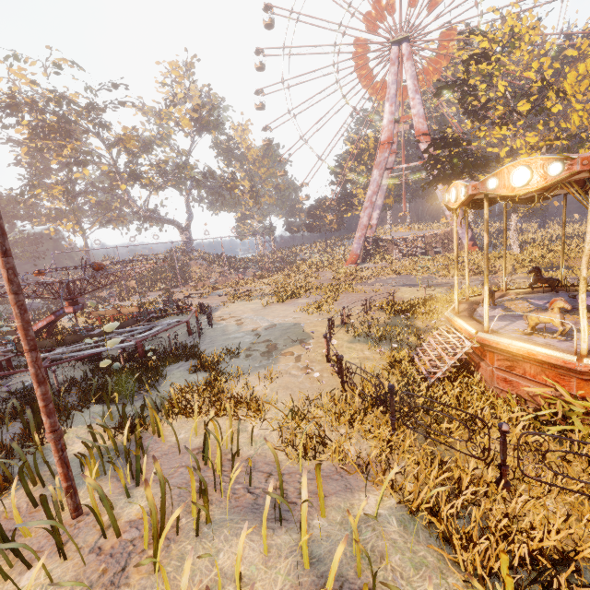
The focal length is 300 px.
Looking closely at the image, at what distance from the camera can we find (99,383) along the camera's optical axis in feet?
34.0

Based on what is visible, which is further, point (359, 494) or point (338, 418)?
point (338, 418)

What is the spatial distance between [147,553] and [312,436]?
3311 mm

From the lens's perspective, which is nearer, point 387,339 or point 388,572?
point 388,572

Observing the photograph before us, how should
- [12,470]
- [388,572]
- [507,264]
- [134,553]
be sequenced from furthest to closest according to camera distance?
[507,264] → [12,470] → [134,553] → [388,572]

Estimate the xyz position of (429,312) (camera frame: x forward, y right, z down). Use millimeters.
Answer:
(14289, 6497, 826)

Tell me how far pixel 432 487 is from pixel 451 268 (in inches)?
1042

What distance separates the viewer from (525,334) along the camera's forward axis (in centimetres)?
712

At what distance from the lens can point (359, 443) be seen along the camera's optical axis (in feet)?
20.1

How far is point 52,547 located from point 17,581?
411 mm

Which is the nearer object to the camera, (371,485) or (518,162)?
(371,485)

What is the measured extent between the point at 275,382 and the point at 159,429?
3444mm

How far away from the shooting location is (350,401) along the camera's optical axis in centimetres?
754

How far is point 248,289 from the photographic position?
30109 mm

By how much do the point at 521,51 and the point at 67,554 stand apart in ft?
114

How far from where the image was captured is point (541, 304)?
950 cm

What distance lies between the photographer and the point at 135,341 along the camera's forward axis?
12.4 metres

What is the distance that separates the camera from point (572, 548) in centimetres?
393

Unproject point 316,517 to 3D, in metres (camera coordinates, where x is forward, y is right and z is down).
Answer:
(4.27, 0.31, 3.22)

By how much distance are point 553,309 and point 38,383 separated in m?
9.65

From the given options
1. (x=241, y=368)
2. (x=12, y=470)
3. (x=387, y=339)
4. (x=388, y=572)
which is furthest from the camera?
(x=387, y=339)

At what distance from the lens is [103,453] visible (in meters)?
6.74

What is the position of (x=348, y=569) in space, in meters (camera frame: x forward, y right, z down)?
(3.49, 0.63, 3.24)
